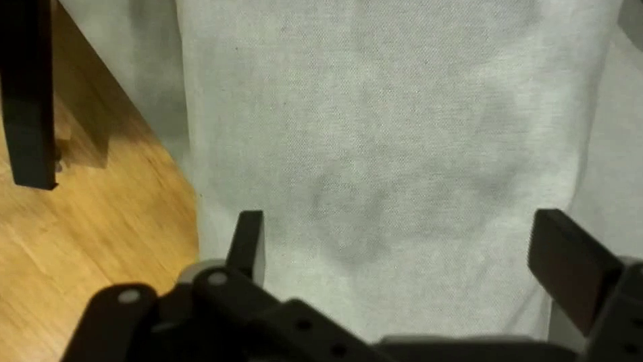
am i right that pixel (238, 283) is further from camera than pixel (604, 96)
Write 1 for yes and 0 for no. 0
am i right that pixel (55, 71) is further from camera than pixel (9, 311)
Write 1 for yes and 0 for no. 0
Tell me the distance between the camera and pixel (153, 141). Report lengths in cm. Roughly is fine. 109
So how far away from us is pixel (70, 242) in this picture, in cm? Roughly is fine. 118
What distance separates pixel (81, 215) from the camera, in cm? Roughly is fine. 115
